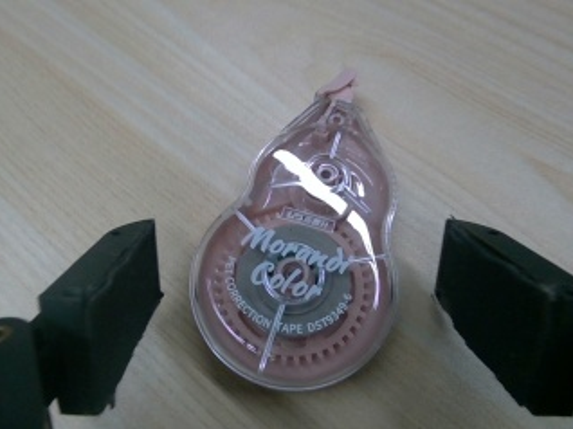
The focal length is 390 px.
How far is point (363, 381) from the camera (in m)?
0.101
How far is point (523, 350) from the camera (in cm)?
6.7
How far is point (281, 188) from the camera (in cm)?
10.4
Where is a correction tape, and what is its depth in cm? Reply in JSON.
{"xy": [294, 287], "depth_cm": 9.2}
